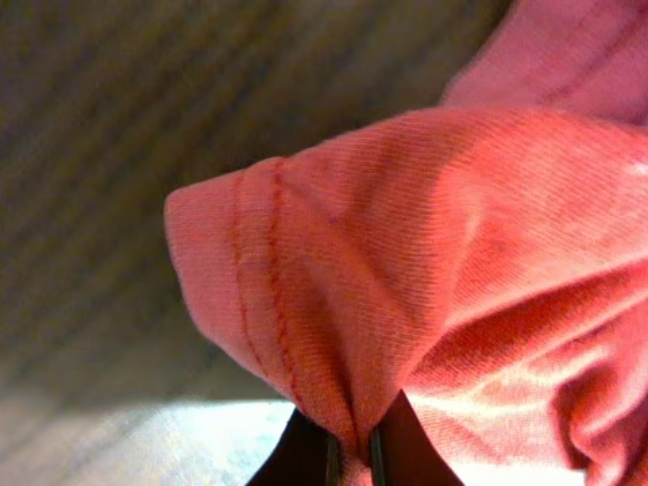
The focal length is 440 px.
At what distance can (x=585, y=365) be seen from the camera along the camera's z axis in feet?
0.33

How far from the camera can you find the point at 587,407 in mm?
105

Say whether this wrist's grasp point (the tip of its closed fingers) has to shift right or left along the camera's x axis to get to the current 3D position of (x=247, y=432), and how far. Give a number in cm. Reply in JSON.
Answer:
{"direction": "left", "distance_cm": 2.3}

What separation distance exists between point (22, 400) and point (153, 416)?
0.02 m

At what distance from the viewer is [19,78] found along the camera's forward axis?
0.07 meters

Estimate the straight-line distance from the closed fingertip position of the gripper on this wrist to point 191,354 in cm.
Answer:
3.5

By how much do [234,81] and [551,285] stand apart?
0.07 meters

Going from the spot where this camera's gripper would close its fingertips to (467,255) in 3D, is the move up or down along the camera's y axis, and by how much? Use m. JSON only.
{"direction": "up", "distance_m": 0.032}

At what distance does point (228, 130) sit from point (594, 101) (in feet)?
0.23

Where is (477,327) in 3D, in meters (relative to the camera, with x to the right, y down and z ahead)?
(0.032, 0.018, 0.090)

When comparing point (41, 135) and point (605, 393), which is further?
point (605, 393)

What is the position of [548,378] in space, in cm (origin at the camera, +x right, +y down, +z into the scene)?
(5.4, 3.2, 10.1)

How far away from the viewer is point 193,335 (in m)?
0.09

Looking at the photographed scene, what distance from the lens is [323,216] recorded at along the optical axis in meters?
0.08

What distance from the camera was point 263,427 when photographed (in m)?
0.10

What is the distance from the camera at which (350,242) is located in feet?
0.25

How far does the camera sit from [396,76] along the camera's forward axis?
0.263 feet

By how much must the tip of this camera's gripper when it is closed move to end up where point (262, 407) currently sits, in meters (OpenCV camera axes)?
(-0.019, 0.002, 0.005)

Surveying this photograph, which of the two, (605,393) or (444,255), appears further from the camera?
(605,393)

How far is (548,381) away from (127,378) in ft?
0.31

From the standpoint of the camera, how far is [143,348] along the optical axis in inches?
3.54

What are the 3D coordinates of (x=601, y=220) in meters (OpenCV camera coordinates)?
(0.053, -0.004, 0.080)

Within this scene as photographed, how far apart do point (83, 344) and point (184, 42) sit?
0.06 m

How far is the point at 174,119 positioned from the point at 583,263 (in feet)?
0.27
